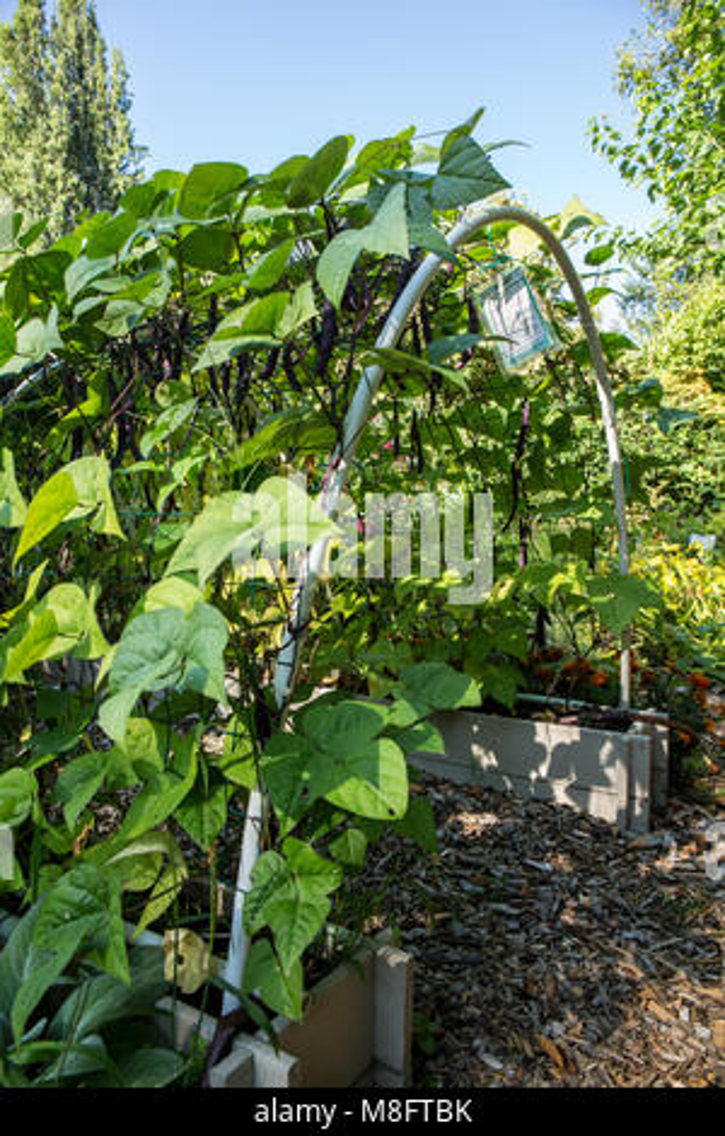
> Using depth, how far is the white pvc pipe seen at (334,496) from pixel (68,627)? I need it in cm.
61.8 centimeters
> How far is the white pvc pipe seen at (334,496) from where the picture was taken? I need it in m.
1.935 meters
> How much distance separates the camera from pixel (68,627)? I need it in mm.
1785 millimeters
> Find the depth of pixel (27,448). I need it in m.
2.686 meters
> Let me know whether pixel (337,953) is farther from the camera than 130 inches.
No
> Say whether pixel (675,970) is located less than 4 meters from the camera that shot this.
Yes
